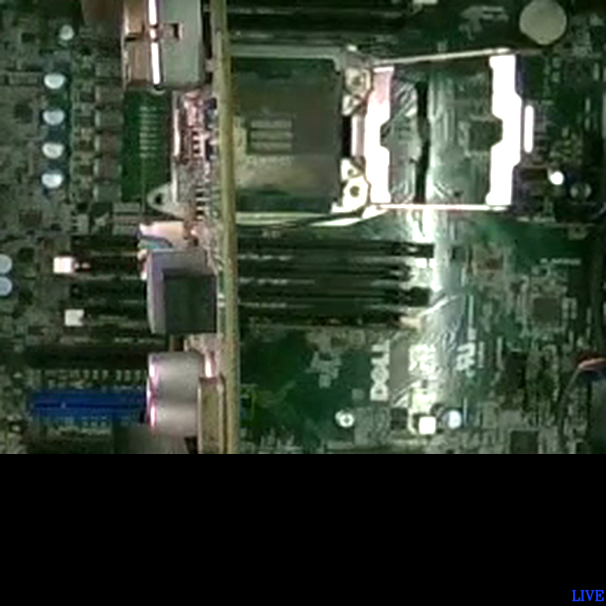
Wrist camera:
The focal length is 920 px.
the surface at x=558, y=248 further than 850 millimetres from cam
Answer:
No
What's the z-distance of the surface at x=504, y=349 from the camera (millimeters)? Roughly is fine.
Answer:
Approximately 415 millimetres
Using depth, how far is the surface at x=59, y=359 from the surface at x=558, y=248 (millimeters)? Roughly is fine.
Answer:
Approximately 219 millimetres
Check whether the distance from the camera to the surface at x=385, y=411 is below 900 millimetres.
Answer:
Yes
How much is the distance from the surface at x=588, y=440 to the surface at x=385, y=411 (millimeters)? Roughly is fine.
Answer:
Approximately 90 millimetres
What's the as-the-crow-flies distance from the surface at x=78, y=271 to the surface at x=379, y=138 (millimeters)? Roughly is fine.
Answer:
Approximately 136 millimetres
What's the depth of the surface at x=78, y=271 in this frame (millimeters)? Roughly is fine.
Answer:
Approximately 371 millimetres
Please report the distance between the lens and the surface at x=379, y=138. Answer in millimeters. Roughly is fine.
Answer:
Approximately 393 millimetres
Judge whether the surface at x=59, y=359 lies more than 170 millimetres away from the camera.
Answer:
Yes
